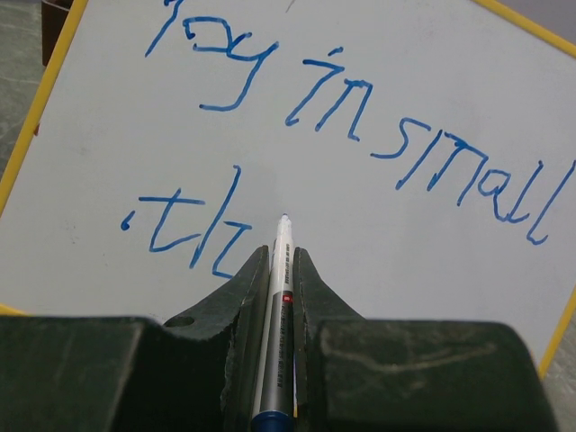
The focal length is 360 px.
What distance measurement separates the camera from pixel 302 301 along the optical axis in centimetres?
9.2

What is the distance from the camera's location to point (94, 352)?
0.106ft

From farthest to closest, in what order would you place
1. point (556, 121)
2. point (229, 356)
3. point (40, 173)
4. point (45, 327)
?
point (556, 121) > point (40, 173) > point (229, 356) > point (45, 327)

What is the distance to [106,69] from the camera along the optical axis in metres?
0.189

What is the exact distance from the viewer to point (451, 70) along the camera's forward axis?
21.2 centimetres

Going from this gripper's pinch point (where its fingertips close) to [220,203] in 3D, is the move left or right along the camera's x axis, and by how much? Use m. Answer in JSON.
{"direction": "left", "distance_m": 0.037}

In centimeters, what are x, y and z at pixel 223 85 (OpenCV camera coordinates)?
(-4.0, -7.3, 19.8)

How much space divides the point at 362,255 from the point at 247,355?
13.9 cm

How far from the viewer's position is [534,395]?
30mm

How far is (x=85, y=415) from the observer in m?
0.029

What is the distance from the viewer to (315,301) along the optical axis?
0.303 ft

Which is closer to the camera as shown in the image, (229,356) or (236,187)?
(229,356)

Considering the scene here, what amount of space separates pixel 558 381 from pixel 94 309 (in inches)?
15.40

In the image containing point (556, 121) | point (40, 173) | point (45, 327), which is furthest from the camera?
point (556, 121)

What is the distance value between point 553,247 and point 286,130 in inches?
7.43

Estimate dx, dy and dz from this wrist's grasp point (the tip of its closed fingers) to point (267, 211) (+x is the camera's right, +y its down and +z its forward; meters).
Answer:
(-0.011, -0.020, 0.056)

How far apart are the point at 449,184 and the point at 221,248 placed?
14.3 centimetres

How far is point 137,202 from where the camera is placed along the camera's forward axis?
7.75 inches

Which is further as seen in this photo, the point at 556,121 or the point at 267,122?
the point at 556,121

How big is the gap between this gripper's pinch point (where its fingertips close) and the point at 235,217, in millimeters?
64

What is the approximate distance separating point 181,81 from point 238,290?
14.2 cm

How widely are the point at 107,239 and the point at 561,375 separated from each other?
40.2 cm

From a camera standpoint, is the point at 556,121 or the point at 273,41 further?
the point at 556,121

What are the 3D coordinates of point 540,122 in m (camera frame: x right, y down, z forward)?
(0.155, -0.058, 0.221)

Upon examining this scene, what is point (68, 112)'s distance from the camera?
189mm

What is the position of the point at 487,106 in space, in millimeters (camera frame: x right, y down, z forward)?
(118, -67, 217)

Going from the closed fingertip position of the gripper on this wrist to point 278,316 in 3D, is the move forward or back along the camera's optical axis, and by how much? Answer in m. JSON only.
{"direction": "back", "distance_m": 0.039}
